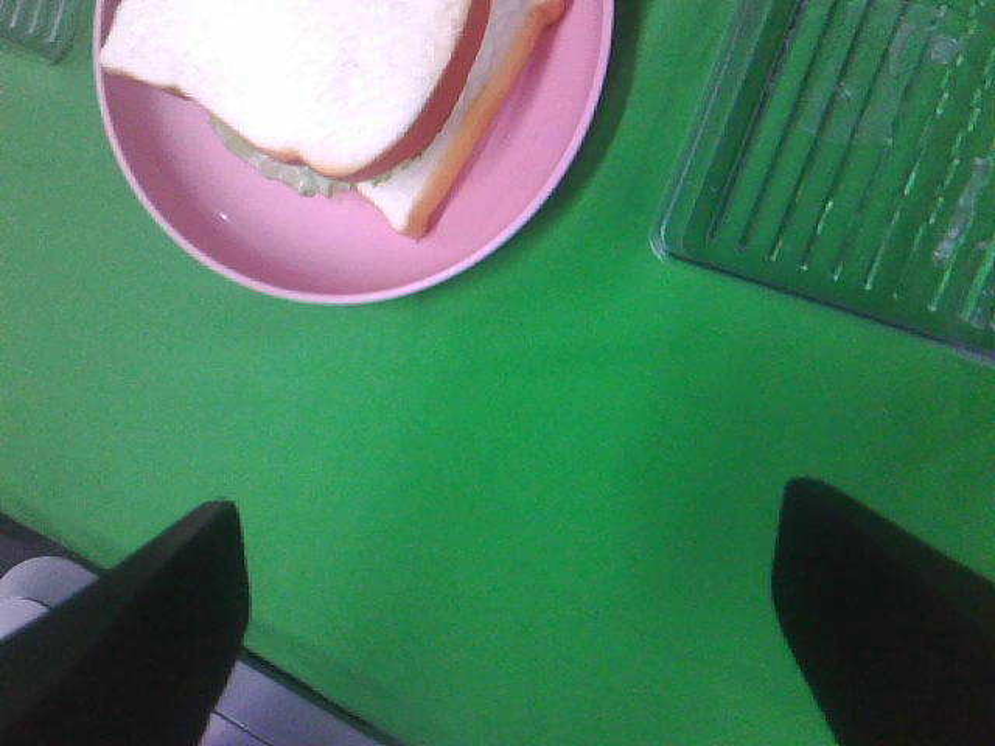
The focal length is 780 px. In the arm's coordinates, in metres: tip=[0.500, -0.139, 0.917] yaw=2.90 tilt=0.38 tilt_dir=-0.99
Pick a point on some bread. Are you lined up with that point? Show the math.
Bread: at (339, 86)
Where the gripper would land: (622, 380)
Error right in the image ~ -0.091 m
Error up in the image ~ 0.102 m
Image right, in the arm's axes = (cos(yaw), sin(yaw)) = (cos(2.90), sin(2.90)) = (-0.971, 0.239)
Image up, in the arm's axes = (-sin(yaw), cos(yaw)) = (-0.239, -0.971)
Move = error right * image right + error up * image up = -0.091 * (-0.971, 0.239) + 0.102 * (-0.239, -0.971) = (0.064, -0.121) m
Goal = tip + move = (0.500, -0.139) + (0.064, -0.121) = (0.564, -0.260) m
Length of the move = sqrt(0.064**2 + (-0.121)**2) = 0.137 m
Lined up (within 0.02 m)? 0.137 >= 0.02, so no
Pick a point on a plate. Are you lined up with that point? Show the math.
Plate: at (291, 247)
Where the gripper would land: (622, 380)
Error right in the image ~ -0.132 m
Error up in the image ~ 0.049 m
Image right, in the arm's axes = (cos(yaw), sin(yaw)) = (cos(2.90), sin(2.90)) = (-0.971, 0.239)
Image up, in the arm's axes = (-sin(yaw), cos(yaw)) = (-0.239, -0.971)
Move = error right * image right + error up * image up = -0.132 * (-0.971, 0.239) + 0.049 * (-0.239, -0.971) = (0.116, -0.079) m
Goal = tip + move = (0.500, -0.139) + (0.116, -0.079) = (0.616, -0.218) m
Length of the move = sqrt(0.116**2 + (-0.079)**2) = 0.140 m
Lined up (within 0.02 m)? 0.140 >= 0.02, so no
